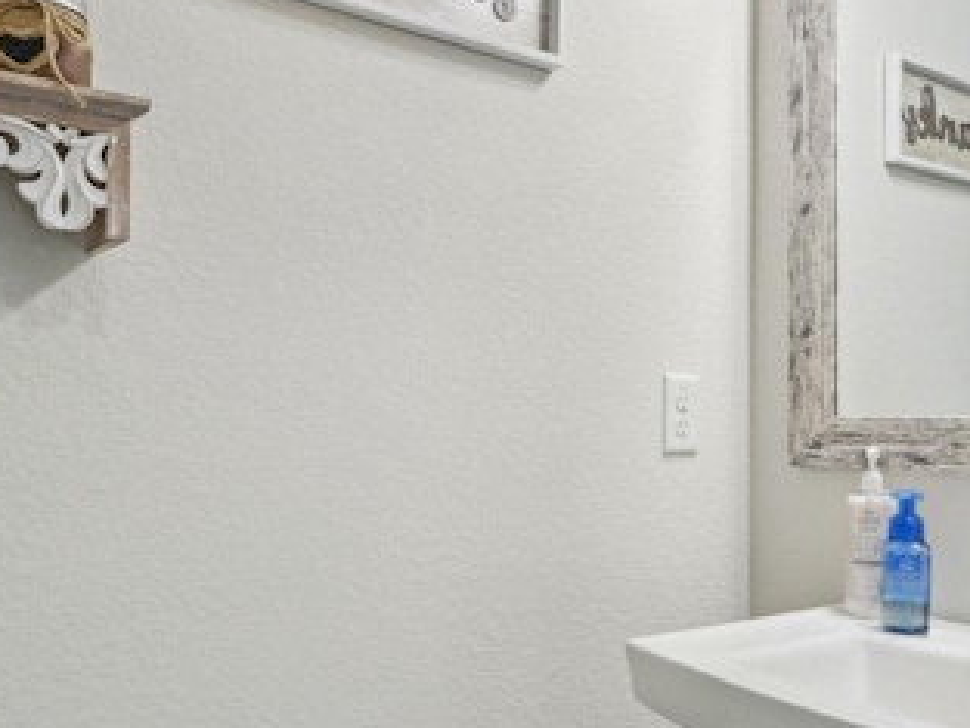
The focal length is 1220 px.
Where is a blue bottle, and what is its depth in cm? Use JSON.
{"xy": [906, 568], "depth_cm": 130.4}
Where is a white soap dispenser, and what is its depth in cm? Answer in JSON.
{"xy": [866, 540], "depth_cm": 137.1}
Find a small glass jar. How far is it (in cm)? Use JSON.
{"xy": [32, 32], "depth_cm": 97.4}
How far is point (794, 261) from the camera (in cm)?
152.0
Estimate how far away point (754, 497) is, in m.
1.59
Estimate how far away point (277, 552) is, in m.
1.18
